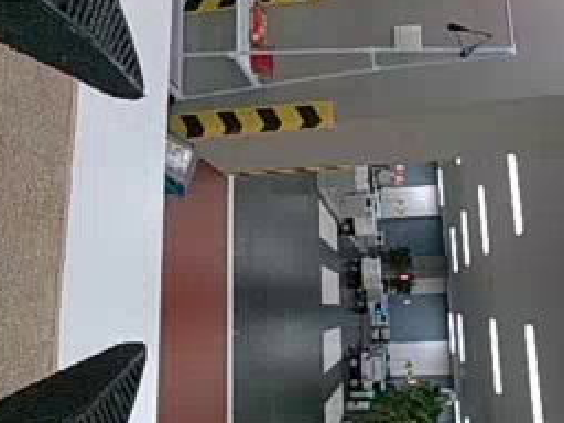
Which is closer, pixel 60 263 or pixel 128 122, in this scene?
pixel 60 263

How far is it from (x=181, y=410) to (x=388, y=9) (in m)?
2.20

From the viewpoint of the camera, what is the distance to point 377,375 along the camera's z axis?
912.7cm

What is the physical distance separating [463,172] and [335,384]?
5.29 meters

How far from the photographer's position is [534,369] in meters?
5.56

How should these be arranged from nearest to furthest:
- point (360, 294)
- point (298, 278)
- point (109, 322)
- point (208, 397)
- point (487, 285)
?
point (109, 322), point (208, 397), point (298, 278), point (487, 285), point (360, 294)

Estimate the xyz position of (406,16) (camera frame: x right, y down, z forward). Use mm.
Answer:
(584, -911, 2190)

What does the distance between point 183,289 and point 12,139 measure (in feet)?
7.46

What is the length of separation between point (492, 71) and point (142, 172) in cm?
195.3

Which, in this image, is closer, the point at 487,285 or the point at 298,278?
the point at 298,278

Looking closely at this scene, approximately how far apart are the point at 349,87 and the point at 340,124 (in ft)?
0.57

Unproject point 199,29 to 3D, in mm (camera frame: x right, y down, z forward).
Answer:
(-400, -899, 2433)

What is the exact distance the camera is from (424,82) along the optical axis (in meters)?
2.10

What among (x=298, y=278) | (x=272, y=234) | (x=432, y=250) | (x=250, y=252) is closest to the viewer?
(x=250, y=252)

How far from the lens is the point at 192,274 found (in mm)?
2644

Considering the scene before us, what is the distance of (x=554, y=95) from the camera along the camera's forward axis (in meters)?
1.95

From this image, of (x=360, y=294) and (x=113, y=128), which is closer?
(x=113, y=128)

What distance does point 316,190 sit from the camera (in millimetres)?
6733

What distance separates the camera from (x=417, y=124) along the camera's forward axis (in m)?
2.24

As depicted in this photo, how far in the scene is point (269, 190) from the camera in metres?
4.34

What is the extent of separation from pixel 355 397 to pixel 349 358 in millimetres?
769

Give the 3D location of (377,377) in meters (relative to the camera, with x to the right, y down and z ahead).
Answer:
(1.880, 3.249, 9.120)

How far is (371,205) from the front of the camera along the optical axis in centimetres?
940.6
